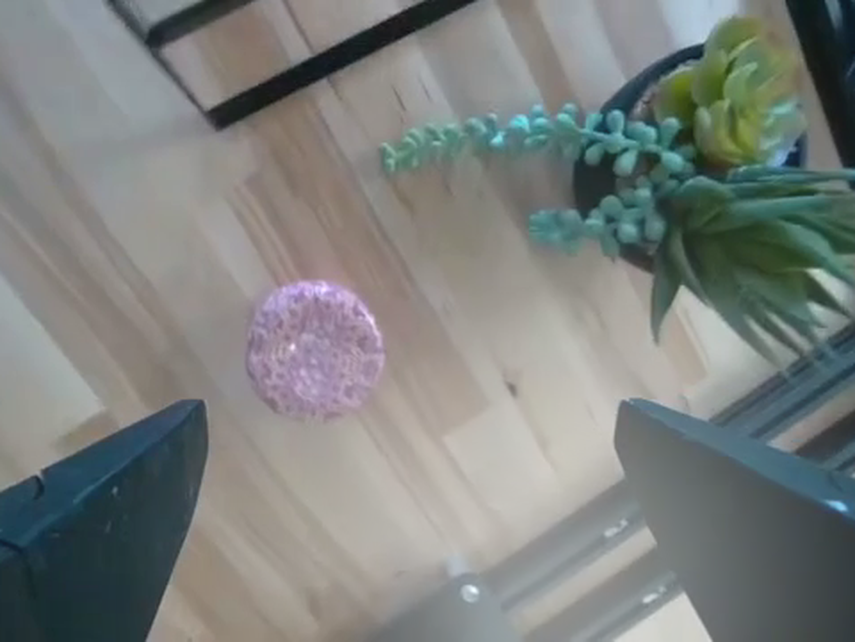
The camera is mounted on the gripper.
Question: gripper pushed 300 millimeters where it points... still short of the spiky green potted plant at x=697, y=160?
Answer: No

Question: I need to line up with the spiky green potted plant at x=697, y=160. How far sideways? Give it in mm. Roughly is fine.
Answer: 122 right

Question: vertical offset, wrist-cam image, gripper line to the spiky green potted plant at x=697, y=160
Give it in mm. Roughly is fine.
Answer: 34 up

